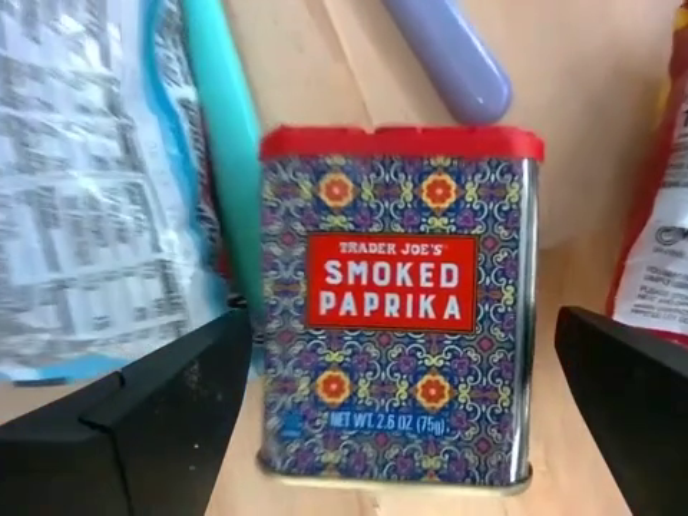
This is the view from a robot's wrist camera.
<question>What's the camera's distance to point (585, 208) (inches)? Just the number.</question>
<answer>5.4</answer>
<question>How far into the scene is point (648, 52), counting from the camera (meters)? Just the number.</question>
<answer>0.133</answer>
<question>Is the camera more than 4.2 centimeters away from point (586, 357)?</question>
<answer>yes</answer>
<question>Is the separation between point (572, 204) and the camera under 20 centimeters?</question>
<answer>yes</answer>
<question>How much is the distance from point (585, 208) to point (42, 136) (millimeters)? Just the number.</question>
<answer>145</answer>
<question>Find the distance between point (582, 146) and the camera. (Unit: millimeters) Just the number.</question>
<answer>137</answer>
